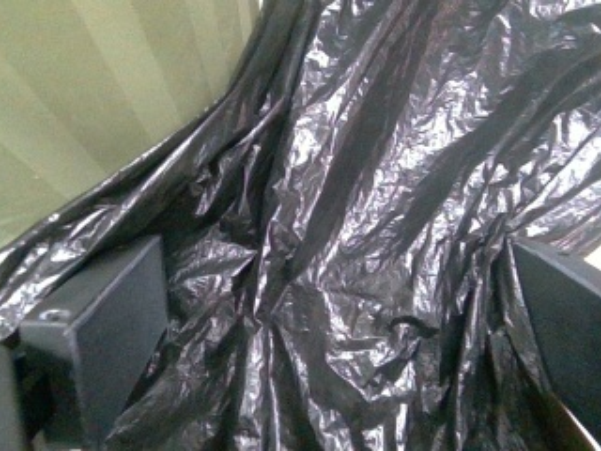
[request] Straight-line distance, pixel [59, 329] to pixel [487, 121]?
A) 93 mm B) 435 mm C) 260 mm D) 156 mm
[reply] D) 156 mm
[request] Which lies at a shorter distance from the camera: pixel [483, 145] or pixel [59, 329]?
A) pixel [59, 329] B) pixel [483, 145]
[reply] A) pixel [59, 329]
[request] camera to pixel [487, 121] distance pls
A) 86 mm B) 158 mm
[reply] B) 158 mm
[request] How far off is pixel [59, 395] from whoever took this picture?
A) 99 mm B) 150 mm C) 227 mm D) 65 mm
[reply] D) 65 mm
